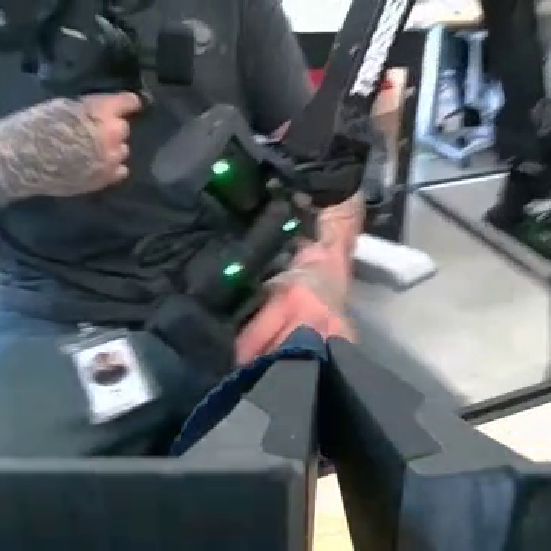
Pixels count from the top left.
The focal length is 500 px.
Jaw opening for the small white tag @ (x=117, y=384)?
Answer:
2.2 inches
Depth to the small white tag @ (x=117, y=384), please.
Answer:
18.3 inches
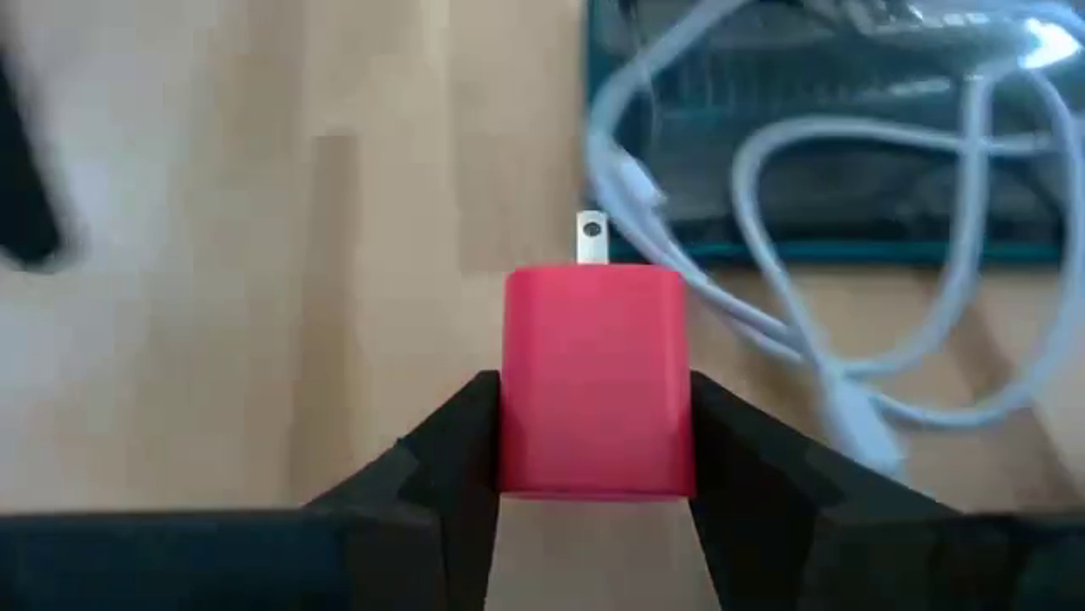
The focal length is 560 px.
Jaw opening for the small red charger block @ (x=597, y=423)?
Answer:
1.2 inches
Depth to the small red charger block @ (x=597, y=423), please.
Answer:
3.5 inches
